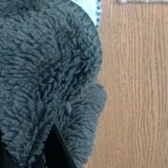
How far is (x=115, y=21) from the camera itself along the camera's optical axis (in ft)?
1.58

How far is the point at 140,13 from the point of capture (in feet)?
1.59

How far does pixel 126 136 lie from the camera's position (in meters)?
0.53

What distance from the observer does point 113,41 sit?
488 mm

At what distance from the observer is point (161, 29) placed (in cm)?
49.7

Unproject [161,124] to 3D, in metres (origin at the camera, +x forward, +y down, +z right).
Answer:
(0.535, 0.056, 0.100)

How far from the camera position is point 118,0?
471 mm

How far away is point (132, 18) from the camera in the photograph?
48.5 cm

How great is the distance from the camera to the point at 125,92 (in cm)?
51.1

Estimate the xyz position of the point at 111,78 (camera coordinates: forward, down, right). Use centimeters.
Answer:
(50.1, -0.6, 3.2)

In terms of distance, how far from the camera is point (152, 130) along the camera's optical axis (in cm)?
53.6
